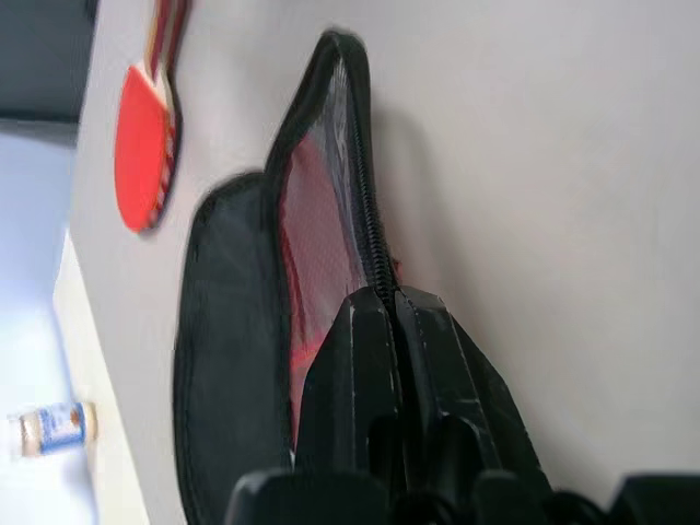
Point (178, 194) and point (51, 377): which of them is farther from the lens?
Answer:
Point (51, 377)
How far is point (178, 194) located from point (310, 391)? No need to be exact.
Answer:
350 mm
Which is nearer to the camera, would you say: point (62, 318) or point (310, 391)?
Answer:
Point (310, 391)
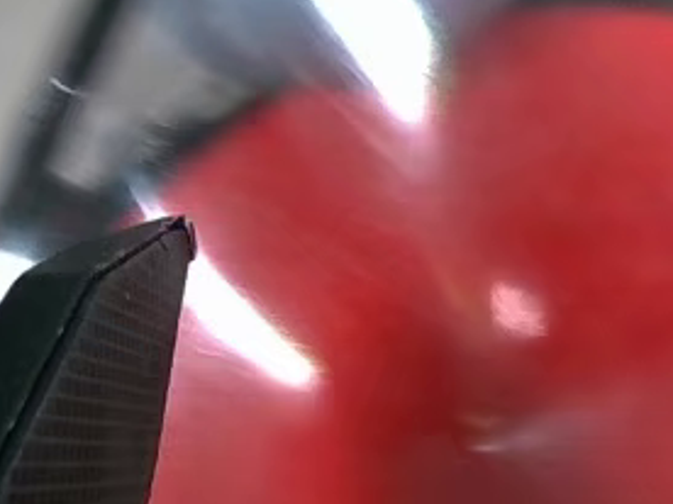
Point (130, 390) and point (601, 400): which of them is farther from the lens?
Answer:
Point (601, 400)
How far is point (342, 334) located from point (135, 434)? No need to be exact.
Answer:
42 mm
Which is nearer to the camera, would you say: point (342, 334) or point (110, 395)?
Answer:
Point (110, 395)
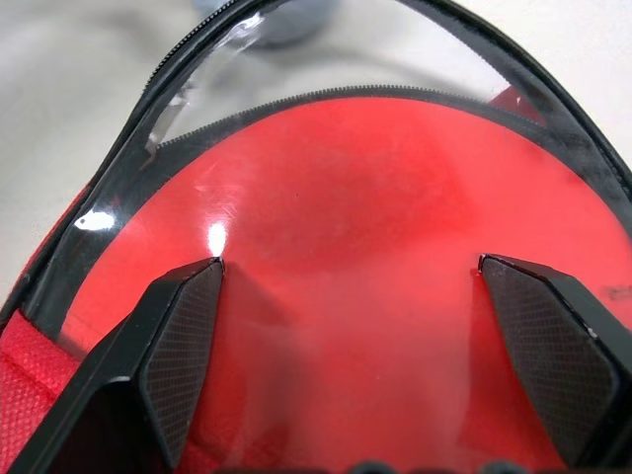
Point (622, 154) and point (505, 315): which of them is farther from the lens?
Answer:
Point (622, 154)
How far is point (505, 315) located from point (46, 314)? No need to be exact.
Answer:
107 mm
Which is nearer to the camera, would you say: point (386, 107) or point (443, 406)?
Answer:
Point (443, 406)
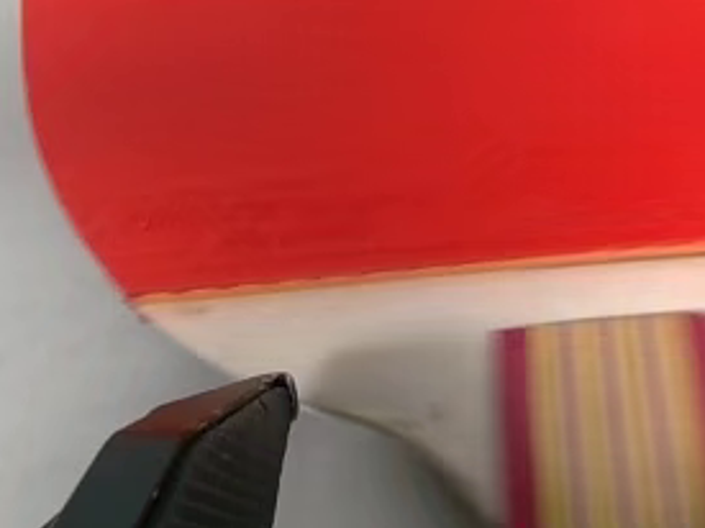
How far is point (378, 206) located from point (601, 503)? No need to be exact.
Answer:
43 mm
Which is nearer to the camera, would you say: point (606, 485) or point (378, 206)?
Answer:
Point (606, 485)
